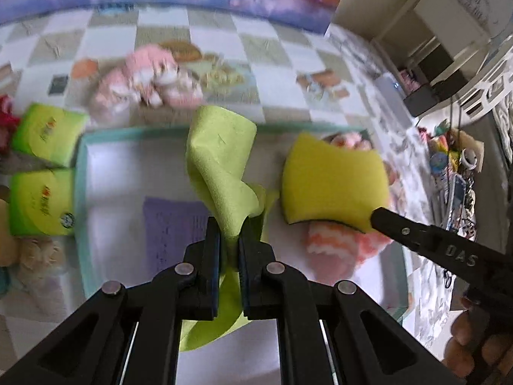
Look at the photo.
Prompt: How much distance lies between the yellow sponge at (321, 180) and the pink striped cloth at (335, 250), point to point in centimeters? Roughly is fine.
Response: 6 centimeters

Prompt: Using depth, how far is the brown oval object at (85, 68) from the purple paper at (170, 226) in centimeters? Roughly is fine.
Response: 18 centimeters

